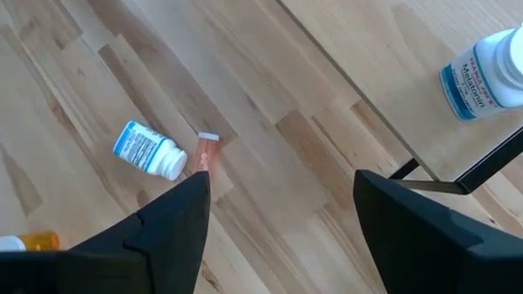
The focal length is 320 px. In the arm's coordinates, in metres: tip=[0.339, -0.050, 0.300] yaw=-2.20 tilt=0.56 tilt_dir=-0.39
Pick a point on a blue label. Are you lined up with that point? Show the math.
Blue label: at (151, 150)
Where the gripper would land: (301, 188)
Offset right in the image ≈ -0.181 m
Offset up in the image ≈ 0.045 m
Image right, in the arm's axes = (cos(yaw), sin(yaw)) = (cos(-2.20), sin(-2.20)) = (-0.589, -0.808)
Image up, in the arm's axes = (-sin(yaw), cos(yaw)) = (0.808, -0.589)
Move = offset right × image right + offset up × image up = -0.181 × (-0.589, -0.808) + 0.045 × (0.808, -0.589) = (0.143, 0.120) m
Goal = tip + move = (0.339, -0.050) + (0.143, 0.120) = (0.482, 0.070) m
Length of the move = √(0.143² + 0.120²) = 0.187 m
Lined up (within 0.02 m)? 0.187 ≥ 0.02, so no
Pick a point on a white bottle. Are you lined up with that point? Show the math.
White bottle: at (504, 68)
Where the gripper would land: (301, 188)
Offset right in the image ≈ 0.126 m
Offset up in the image ≈ 0.070 m
Image right, in the arm's axes = (cos(yaw), sin(yaw)) = (cos(-2.20), sin(-2.20)) = (-0.589, -0.808)
Image up, in the arm's axes = (-sin(yaw), cos(yaw)) = (0.808, -0.589)
Move = offset right × image right + offset up × image up = 0.126 × (-0.589, -0.808) + 0.070 × (0.808, -0.589) = (-0.018, -0.143) m
Goal = tip + move = (0.339, -0.050) + (-0.018, -0.143) = (0.321, -0.193) m
Length of the move = √((-0.018)² + (-0.143)²) = 0.144 m
Lined up (within 0.02 m)? 0.144 ≥ 0.02, so no
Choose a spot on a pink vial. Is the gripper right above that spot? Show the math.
Pink vial: at (205, 151)
Where the gripper would land: (301, 188)
Offset right in the image ≈ -0.123 m
Offset up in the image ≈ 0.047 m
Image right, in the arm's axes = (cos(yaw), sin(yaw)) = (cos(-2.20), sin(-2.20)) = (-0.589, -0.808)
Image up, in the arm's axes = (-sin(yaw), cos(yaw)) = (0.808, -0.589)
Move = offset right × image right + offset up × image up = -0.123 × (-0.589, -0.808) + 0.047 × (0.808, -0.589) = (0.110, 0.072) m
Goal = tip + move = (0.339, -0.050) + (0.110, 0.072) = (0.449, 0.022) m
Length of the move = √(0.110² + 0.072²) = 0.131 m
Lined up (within 0.02 m)? 0.131 ≥ 0.02, so no
